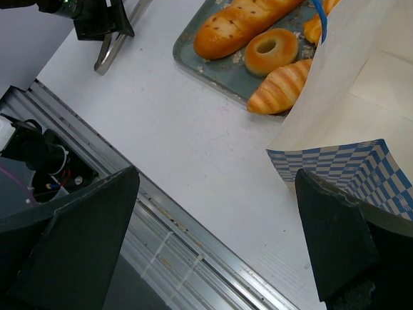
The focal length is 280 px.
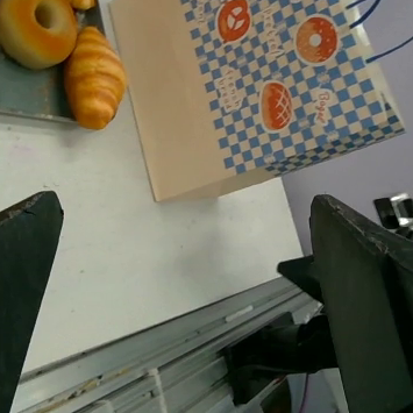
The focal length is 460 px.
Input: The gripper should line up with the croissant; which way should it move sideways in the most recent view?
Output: left
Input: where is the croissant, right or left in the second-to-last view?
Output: right
